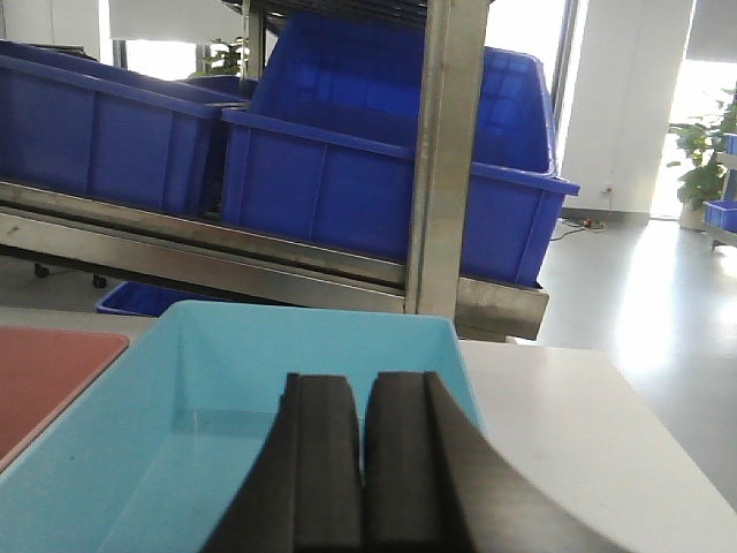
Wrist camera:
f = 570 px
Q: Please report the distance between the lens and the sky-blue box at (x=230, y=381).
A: about 50.1 cm
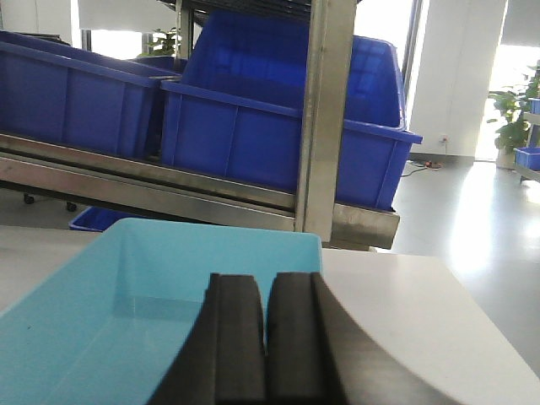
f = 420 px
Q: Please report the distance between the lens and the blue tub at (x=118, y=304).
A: about 48.9 cm
